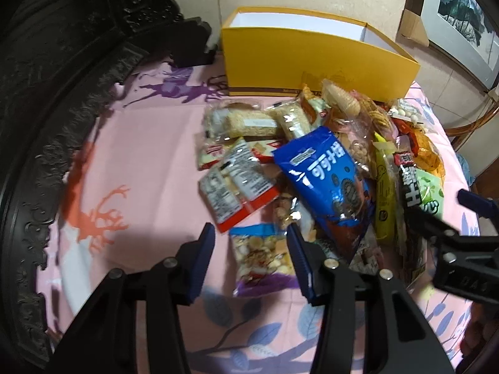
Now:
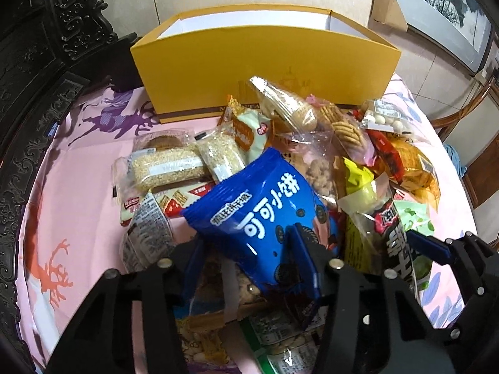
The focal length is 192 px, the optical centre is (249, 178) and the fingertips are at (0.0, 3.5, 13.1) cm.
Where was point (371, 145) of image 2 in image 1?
[396, 128]
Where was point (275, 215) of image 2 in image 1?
[331, 166]
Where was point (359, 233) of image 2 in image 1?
[388, 178]
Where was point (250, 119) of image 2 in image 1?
[316, 105]
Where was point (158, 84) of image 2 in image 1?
[238, 62]
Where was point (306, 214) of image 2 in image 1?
[350, 171]
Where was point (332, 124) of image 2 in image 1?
[369, 112]
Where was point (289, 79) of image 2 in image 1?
[338, 75]
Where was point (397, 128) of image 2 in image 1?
[413, 119]
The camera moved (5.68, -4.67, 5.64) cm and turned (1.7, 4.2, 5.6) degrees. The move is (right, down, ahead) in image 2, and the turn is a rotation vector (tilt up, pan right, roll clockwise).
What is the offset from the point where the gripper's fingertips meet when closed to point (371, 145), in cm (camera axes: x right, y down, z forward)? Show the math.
Same point in image 1: (396, 128)
Lens distortion: too large to triangulate
Depth by eye ~ 15.8 cm
Right of the camera ~ 12.0 cm
Down from the camera ~ -3.2 cm
Offset = (right, down, depth) - fingertips = (12.0, -3.2, 15.8) - (0.0, 3.5, 13.1) = (12.0, -6.7, 2.7) cm
Between the fingers? no
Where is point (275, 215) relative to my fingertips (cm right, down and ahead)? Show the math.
Same point in image 1: (331, 166)
Lens distortion: too large to triangulate
Depth by eye ~ 11.8 cm
Right of the camera = (x - centre x) * depth / focal length = (275 - 249) * 11.8 / 192 = 1.6 cm
Down from the camera = (y - centre y) * depth / focal length = (215 - 178) * 11.8 / 192 = 2.3 cm
Offset = (right, down, depth) - fingertips = (1.6, 2.3, 11.8) - (0.0, 3.5, 13.1) = (1.6, -1.2, -1.3) cm
Between the fingers? maybe
